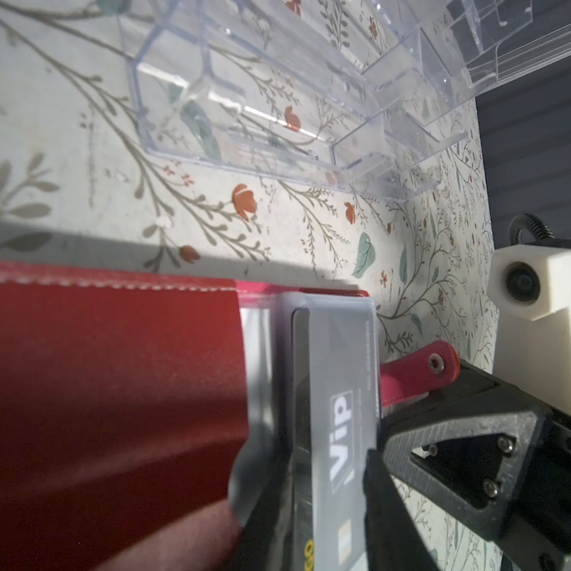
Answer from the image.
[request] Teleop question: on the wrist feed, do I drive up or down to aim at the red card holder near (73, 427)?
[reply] Up, in its own frame.
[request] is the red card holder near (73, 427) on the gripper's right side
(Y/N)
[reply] N
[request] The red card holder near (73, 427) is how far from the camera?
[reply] It's about 6.1 cm away.
